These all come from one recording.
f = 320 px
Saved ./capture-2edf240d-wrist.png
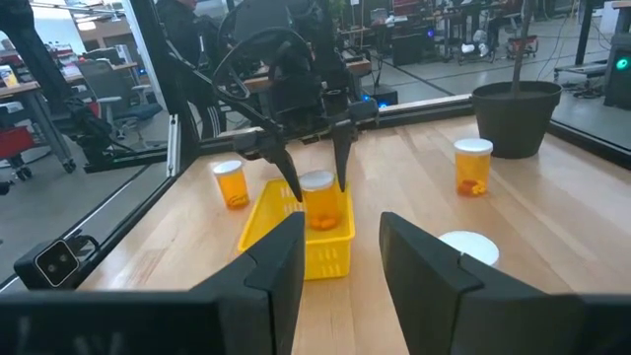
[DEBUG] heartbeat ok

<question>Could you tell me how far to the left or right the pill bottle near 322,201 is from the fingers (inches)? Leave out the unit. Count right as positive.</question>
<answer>-0.1</answer>
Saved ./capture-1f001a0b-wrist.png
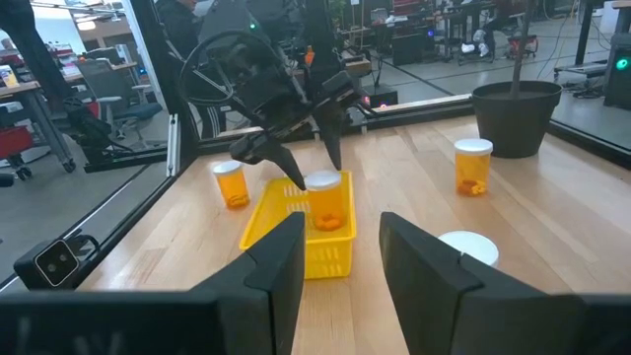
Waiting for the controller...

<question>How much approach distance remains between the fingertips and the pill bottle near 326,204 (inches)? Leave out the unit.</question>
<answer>10.1</answer>
